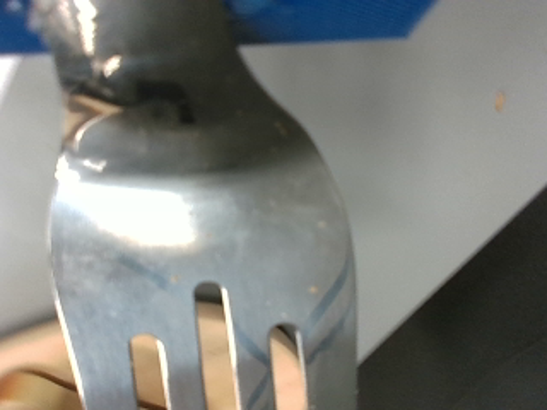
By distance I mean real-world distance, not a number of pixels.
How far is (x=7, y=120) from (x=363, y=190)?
0.391 ft

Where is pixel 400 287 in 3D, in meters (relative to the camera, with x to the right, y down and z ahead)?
(0.051, 0.036, 0.222)

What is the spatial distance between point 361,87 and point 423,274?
9.0 cm

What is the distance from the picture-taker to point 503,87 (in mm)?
174

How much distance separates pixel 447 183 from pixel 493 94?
35mm

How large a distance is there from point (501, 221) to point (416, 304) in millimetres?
52

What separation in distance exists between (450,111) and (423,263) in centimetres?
6.8

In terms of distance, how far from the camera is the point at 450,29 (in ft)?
0.527

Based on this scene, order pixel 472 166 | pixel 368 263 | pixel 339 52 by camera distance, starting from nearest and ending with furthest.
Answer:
1. pixel 339 52
2. pixel 472 166
3. pixel 368 263

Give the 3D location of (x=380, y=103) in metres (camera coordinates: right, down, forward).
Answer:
(0.032, -0.033, 0.172)

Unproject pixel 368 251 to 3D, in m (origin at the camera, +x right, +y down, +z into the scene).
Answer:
(0.035, 0.020, 0.208)

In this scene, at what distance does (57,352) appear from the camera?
0.192 m

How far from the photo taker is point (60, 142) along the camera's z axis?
0.545 feet

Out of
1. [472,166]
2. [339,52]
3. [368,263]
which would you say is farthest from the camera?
[368,263]

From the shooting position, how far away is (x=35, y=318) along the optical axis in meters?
0.205

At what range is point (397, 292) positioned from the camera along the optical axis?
0.224 metres

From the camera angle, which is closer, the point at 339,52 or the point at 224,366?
the point at 339,52

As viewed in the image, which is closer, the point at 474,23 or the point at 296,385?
the point at 474,23

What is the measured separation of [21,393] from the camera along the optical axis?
0.601 ft

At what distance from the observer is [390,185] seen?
191 millimetres

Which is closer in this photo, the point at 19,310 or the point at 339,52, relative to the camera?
the point at 339,52

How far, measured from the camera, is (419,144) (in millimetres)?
183
